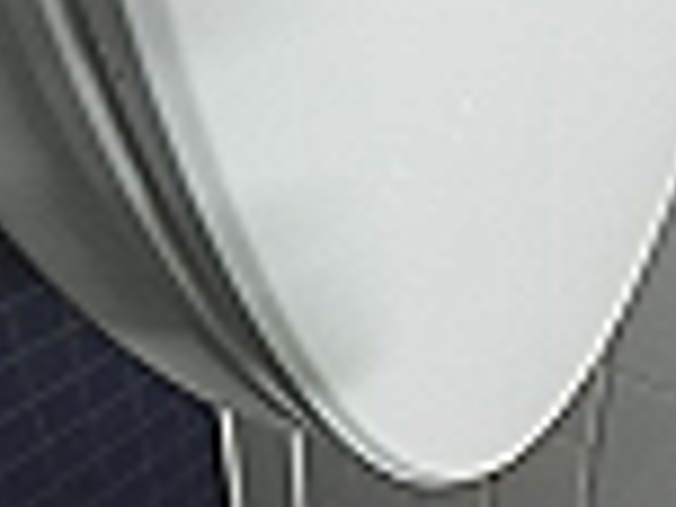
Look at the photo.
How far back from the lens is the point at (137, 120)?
0.141 m.
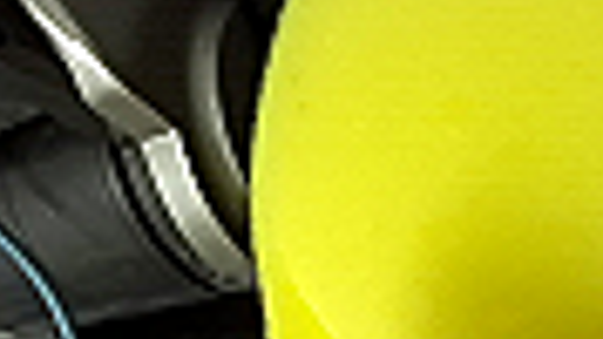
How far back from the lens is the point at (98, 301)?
0.240 m.
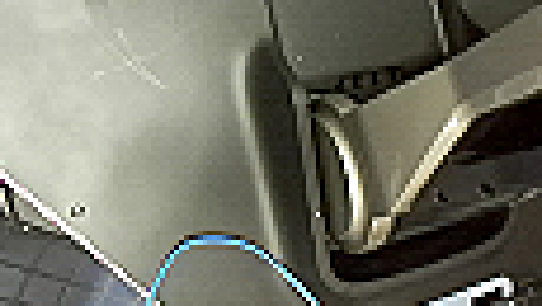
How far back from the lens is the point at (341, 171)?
0.305 m.
